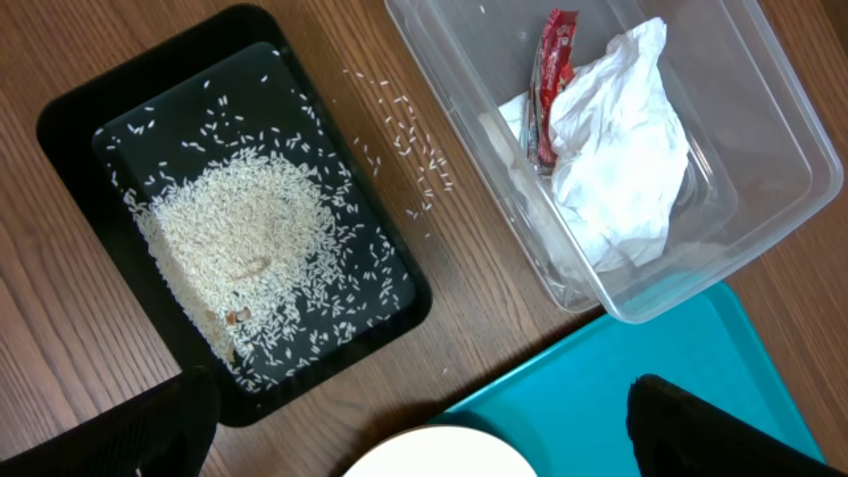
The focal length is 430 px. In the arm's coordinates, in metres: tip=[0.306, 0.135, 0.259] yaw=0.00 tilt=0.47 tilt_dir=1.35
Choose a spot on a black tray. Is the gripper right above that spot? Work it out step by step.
Black tray: pixel (104, 105)
Where the gripper would land: (389, 282)
Gap right in the image ~ -0.220 m
Gap up in the image ~ 0.135 m
Image right, in the arm's axes = (cos(yaw), sin(yaw)) = (cos(0.00), sin(0.00)) = (1.000, 0.000)
Image up, in the arm's axes = (-sin(yaw), cos(yaw)) = (0.000, 1.000)
Move = gap right * image right + gap up * image up = -0.220 * (1.000, 0.000) + 0.135 * (0.000, 1.000) = (-0.220, 0.135) m
Goal = tip + move = (0.306, 0.135) + (-0.220, 0.135) = (0.086, 0.270) m
Distance to move = sqrt((-0.220)**2 + 0.135**2) = 0.258 m
Lined up (within 0.02 m)? 0.258 >= 0.02, so no
